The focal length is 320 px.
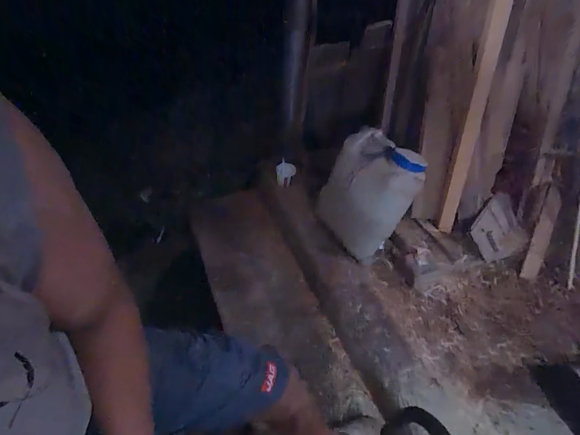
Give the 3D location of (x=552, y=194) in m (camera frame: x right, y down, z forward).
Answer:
(0.974, -0.085, 1.195)

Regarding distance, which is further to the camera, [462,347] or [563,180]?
[563,180]

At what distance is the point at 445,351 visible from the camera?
104.1 centimetres

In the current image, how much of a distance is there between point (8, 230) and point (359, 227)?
1.18 m

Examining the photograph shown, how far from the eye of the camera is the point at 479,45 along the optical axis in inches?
38.04

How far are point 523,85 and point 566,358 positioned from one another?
919mm

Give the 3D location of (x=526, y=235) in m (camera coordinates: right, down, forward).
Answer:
(0.904, 0.069, 1.231)

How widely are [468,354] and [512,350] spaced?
0.500 feet

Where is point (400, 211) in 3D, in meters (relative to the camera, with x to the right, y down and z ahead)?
(0.392, -0.021, 1.140)

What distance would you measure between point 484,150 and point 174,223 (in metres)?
1.56

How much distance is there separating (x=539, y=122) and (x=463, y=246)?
51.8 cm

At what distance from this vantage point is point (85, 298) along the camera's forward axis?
357 mm

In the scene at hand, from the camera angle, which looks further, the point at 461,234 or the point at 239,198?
the point at 239,198

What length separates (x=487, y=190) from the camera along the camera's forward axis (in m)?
1.28

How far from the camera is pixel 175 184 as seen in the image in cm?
182.7

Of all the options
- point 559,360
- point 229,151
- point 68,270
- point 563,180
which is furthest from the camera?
point 229,151

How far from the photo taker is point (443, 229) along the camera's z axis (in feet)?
4.10

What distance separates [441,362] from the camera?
101.7 cm

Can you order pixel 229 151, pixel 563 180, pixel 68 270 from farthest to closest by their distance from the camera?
1. pixel 229 151
2. pixel 563 180
3. pixel 68 270

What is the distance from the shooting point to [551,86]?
1108mm

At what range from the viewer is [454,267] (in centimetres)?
117.0

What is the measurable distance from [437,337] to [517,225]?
22.06 inches

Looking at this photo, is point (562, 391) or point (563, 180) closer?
point (562, 391)
